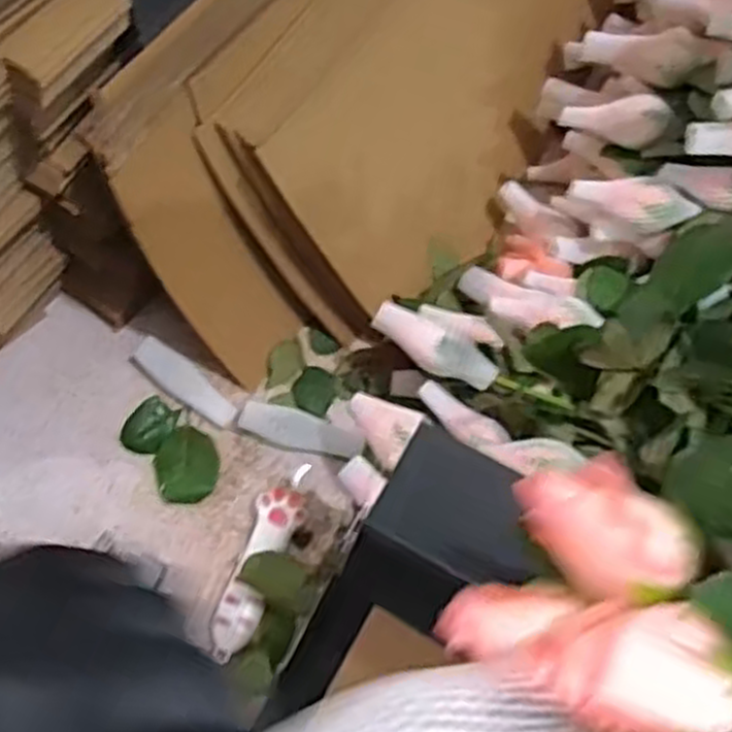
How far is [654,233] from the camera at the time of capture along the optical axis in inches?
24.84

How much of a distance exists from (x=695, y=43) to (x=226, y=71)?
1.056ft

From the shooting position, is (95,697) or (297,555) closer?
(95,697)

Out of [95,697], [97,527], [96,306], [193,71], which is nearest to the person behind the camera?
[95,697]

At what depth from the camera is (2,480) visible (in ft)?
1.820

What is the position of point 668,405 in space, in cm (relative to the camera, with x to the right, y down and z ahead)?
(16.6, 2.1, 51.5)

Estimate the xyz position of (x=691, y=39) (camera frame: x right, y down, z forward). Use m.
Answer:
(0.214, -0.224, 0.602)

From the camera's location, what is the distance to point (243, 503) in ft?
1.875

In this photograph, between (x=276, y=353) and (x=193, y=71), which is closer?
(x=193, y=71)

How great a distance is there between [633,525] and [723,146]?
0.404m

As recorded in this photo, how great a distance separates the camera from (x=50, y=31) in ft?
1.440

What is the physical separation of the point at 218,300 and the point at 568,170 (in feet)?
1.070

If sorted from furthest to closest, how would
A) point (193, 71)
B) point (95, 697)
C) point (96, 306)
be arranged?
point (96, 306)
point (193, 71)
point (95, 697)

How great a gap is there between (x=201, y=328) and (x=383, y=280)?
5.44 inches

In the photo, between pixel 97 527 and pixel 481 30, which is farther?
pixel 481 30

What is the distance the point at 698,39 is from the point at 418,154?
0.195 metres

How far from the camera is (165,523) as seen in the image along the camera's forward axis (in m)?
0.557

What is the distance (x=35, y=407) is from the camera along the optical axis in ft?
1.901

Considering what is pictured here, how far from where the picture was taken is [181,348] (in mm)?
636

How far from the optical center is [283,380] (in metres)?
0.618

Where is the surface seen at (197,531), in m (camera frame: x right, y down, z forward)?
(-0.119, 0.115, 0.558)

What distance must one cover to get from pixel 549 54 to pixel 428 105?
17.1 cm

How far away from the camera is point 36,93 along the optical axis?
423 mm
